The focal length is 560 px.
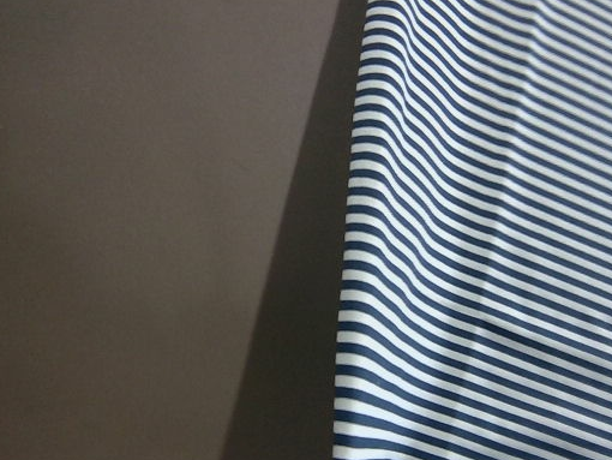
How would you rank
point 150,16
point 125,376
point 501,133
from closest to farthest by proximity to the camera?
point 125,376, point 150,16, point 501,133

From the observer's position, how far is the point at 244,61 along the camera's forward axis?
0.719 ft

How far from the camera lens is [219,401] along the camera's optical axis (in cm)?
19.7

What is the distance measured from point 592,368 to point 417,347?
0.078 m

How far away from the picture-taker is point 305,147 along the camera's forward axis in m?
0.219

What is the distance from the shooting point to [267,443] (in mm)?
198

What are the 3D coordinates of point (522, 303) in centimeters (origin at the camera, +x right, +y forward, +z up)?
(8.7, 22.6, -3.0)

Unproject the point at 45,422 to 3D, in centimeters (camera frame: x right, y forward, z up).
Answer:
(-8.8, 18.4, -6.5)

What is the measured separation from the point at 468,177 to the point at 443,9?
0.242ft

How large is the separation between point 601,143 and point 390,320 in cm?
13.1

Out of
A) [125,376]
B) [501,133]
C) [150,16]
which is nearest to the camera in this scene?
[125,376]

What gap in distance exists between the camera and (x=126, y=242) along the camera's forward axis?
0.651 feet

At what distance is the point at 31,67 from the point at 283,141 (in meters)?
0.095

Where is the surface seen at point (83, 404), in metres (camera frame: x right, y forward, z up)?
(-0.076, 0.187, -0.059)

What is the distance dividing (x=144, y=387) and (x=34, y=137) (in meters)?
0.097

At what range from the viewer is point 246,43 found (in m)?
0.220

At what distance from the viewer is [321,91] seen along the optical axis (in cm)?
22.3

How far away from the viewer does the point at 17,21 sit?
8.02 inches

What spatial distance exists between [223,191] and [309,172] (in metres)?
0.034

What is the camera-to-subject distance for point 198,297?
0.201 metres

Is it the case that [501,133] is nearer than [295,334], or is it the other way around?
[295,334]

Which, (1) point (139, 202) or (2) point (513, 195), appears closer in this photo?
(1) point (139, 202)
